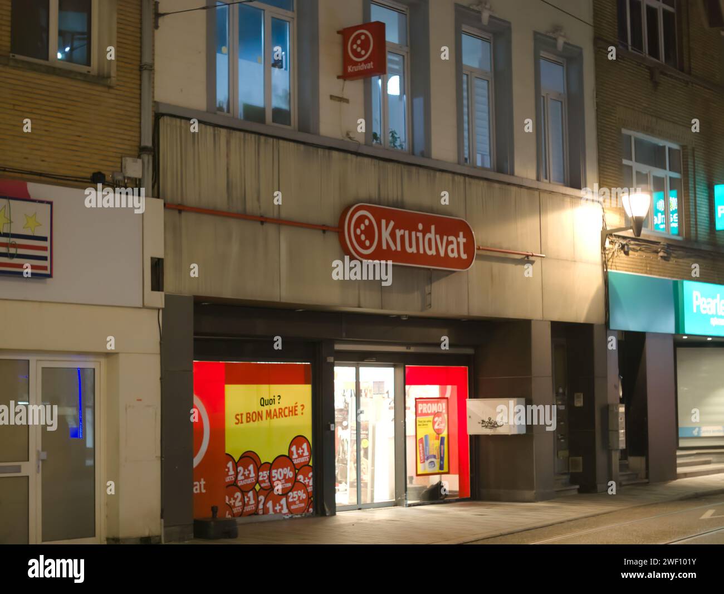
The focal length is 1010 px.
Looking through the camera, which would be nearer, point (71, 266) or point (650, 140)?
point (71, 266)

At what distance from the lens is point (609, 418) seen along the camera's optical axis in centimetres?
1978

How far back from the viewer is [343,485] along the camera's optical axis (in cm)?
1664

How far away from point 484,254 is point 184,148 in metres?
6.21

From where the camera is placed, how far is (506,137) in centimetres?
1861

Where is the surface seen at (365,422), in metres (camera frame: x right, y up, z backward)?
(0.06, -2.12, -17.09)

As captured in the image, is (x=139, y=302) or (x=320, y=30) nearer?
(x=139, y=302)

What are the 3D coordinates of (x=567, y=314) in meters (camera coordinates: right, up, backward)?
(3.92, -0.33, -19.25)

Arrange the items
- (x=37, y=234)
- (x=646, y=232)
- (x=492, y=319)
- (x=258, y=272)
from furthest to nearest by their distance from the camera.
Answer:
1. (x=646, y=232)
2. (x=492, y=319)
3. (x=258, y=272)
4. (x=37, y=234)

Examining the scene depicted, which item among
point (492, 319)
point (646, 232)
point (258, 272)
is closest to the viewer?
point (258, 272)

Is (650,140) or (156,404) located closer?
(156,404)

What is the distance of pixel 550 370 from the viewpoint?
61.6 feet

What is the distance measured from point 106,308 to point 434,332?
685 centimetres

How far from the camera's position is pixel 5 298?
38.2ft

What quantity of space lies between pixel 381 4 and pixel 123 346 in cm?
781

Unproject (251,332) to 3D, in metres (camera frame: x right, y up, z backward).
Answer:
(-1.63, -0.52, -14.86)

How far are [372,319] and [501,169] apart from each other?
163 inches

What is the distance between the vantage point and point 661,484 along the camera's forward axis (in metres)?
21.1

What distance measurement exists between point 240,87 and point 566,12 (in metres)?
8.22

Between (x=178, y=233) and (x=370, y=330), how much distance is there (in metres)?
4.45

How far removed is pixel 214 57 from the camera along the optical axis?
1416 centimetres

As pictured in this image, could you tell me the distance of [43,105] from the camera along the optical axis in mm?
12227

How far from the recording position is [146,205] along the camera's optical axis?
508 inches
